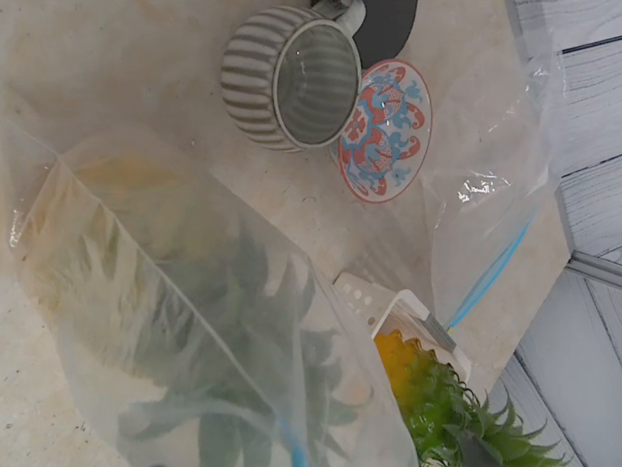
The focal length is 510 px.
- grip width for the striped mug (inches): 4.2
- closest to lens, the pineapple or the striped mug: striped mug
